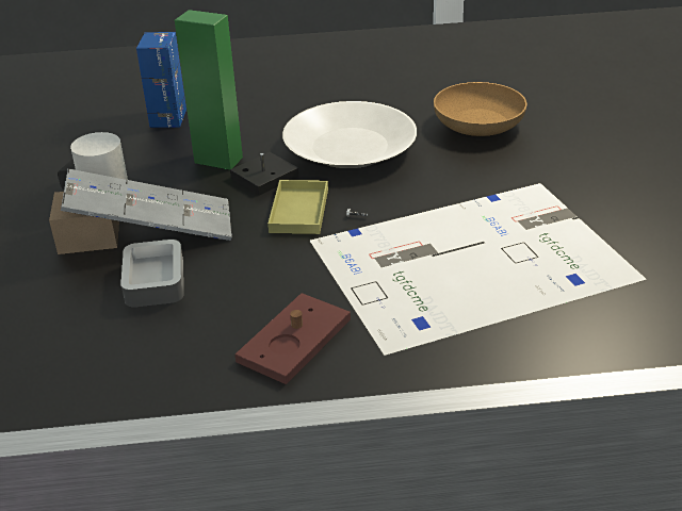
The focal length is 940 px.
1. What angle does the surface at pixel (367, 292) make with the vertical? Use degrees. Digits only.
90
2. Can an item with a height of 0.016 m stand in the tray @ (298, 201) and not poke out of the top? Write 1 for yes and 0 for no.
0
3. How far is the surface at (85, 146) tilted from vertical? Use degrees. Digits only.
90
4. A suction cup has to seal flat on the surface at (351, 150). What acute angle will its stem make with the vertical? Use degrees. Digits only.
0
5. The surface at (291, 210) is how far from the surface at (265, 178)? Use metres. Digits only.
0.065
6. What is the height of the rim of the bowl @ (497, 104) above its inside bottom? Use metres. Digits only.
0.029
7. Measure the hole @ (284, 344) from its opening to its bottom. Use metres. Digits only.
0.004
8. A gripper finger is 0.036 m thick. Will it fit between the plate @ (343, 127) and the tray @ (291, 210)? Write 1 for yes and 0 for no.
0
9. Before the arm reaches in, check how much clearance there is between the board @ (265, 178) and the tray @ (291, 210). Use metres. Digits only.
0.006
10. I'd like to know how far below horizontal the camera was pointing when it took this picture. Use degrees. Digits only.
36
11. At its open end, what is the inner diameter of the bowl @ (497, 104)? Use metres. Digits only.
0.118
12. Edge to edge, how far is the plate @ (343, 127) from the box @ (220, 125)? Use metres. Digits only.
0.054
